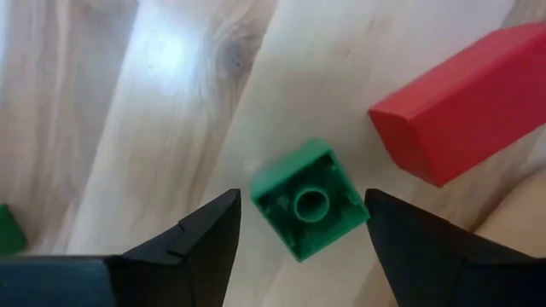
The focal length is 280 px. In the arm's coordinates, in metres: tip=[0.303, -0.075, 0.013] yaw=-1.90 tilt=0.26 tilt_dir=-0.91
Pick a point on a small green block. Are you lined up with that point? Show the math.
Small green block: at (309, 200)
Spot straight below the gripper: (301, 204)
Error right in the image ≈ 0.001 m
Error up in the image ≈ 0.003 m
Image right, in the arm's axes = (cos(yaw), sin(yaw)) = (cos(-1.90), sin(-1.90)) = (-0.323, -0.946)
Image up, in the arm's axes = (-sin(yaw), cos(yaw)) = (0.946, -0.323)
Move = error right × image right + error up × image up = 0.001 × (-0.323, -0.946) + 0.003 × (0.946, -0.323) = (0.003, -0.002) m
Target = tip + move = (0.303, -0.075) + (0.003, -0.002) = (0.306, -0.077) m
Length of the move = √(0.003² + (-0.002)²) = 0.004 m
Lined up (within 0.02 m)? 0.004 < 0.02, so yes
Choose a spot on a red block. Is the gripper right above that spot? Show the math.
Red block: at (461, 97)
Spot straight below the gripper: (301, 204)
Error right in the image ≈ 0.047 m
Error up in the image ≈ 0.041 m
Image right, in the arm's axes = (cos(yaw), sin(yaw)) = (cos(-1.90), sin(-1.90)) = (-0.323, -0.946)
Image up, in the arm's axes = (-sin(yaw), cos(yaw)) = (0.946, -0.323)
Move = error right × image right + error up × image up = 0.047 × (-0.323, -0.946) + 0.041 × (0.946, -0.323) = (0.024, -0.058) m
Target = tip + move = (0.303, -0.075) + (0.024, -0.058) = (0.327, -0.133) m
Length of the move = √(0.024² + (-0.058)²) = 0.063 m
Lined up (within 0.02 m)? 0.063 ≥ 0.02, so no
